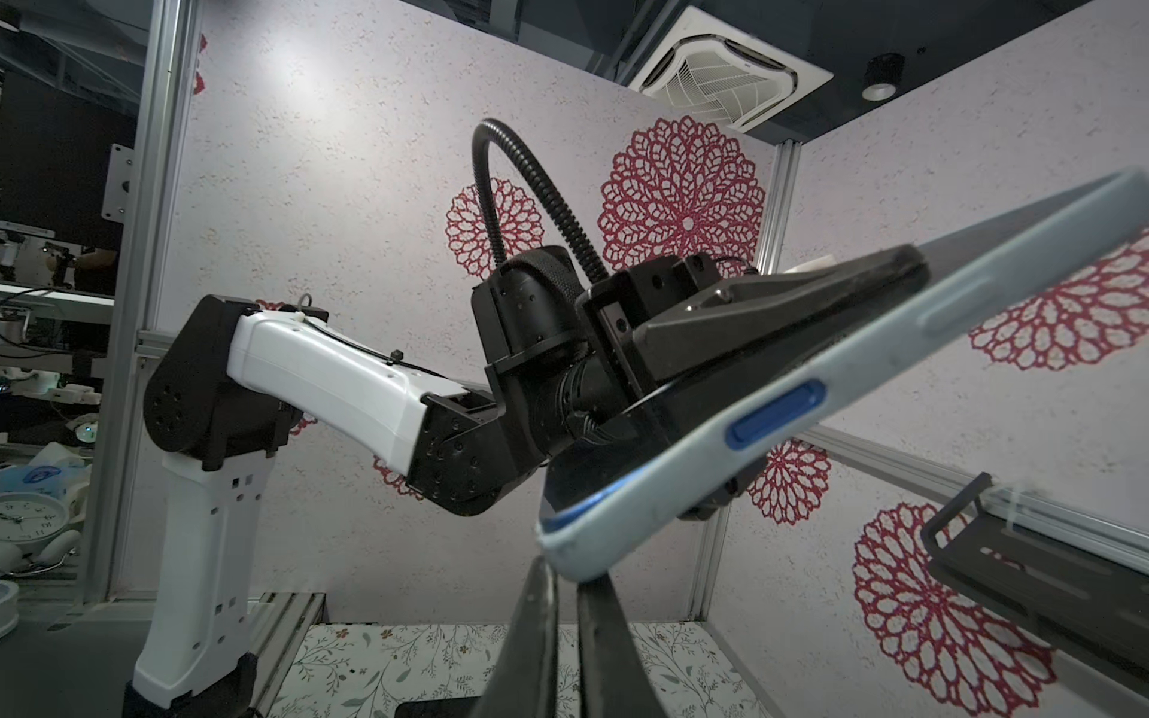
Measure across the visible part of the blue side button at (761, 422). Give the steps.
Real size ≈ 2.2 cm
Edges: (726, 442), (825, 387)
Size in pixels = √((825 − 726)² + (442 − 387)²) = 113 px
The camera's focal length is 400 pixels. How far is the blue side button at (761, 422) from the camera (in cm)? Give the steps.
Depth = focal length × real size / size in pixels = 400 × 2.2 / 113 = 7.8 cm
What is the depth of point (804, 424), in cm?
7.8
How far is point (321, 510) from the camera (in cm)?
67.9
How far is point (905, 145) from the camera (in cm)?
62.4
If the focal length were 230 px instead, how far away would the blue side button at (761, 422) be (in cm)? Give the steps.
Depth = focal length × real size / size in pixels = 230 × 2.2 / 113 = 4.5 cm
